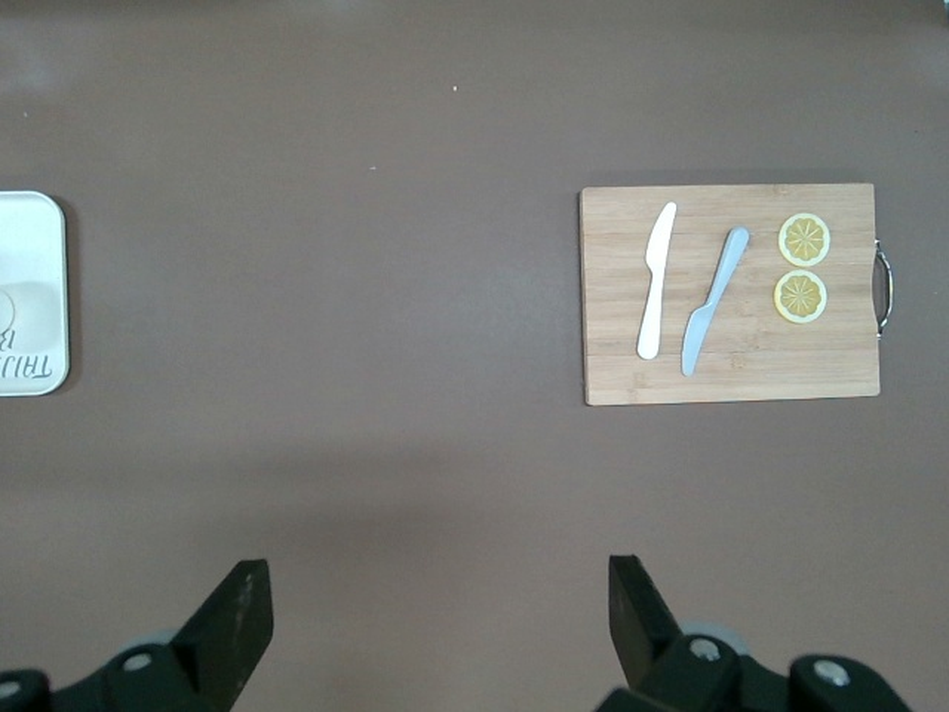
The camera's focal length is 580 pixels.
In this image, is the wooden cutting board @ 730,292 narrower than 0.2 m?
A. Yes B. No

B

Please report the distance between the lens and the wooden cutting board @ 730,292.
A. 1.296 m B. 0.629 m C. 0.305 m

B

